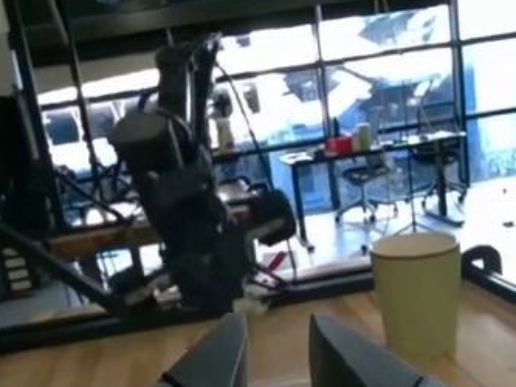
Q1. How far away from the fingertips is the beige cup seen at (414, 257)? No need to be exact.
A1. 17 in

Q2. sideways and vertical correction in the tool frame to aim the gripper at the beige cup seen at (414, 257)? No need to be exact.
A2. 6 in right, 5 in down

